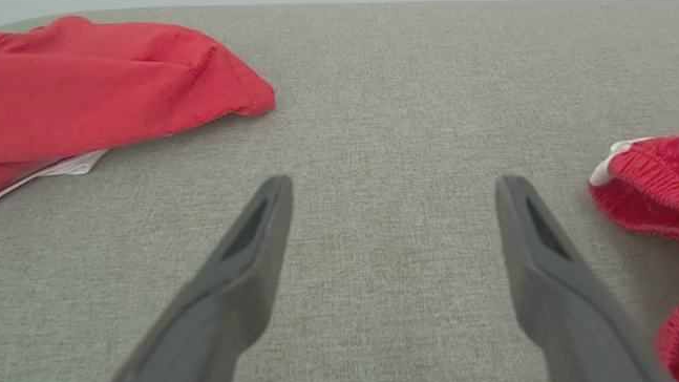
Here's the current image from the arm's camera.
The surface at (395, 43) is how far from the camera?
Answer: Somewhere near 34.3 cm.
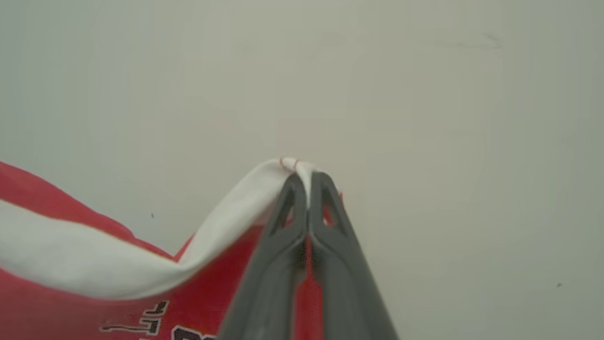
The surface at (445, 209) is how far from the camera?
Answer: Somewhere near 41.2 cm.
